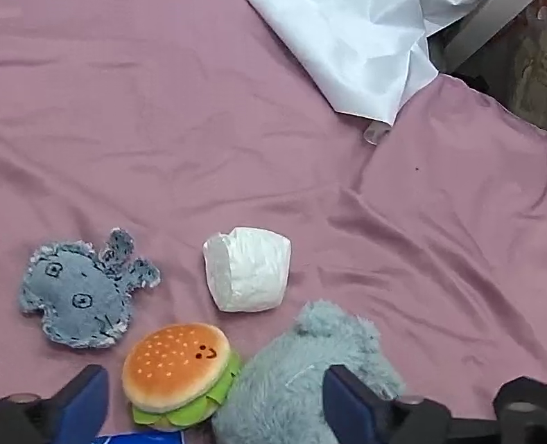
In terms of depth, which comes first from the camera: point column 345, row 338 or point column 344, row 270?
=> point column 345, row 338
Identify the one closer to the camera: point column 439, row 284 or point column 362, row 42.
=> point column 439, row 284
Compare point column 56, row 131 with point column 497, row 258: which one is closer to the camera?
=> point column 56, row 131
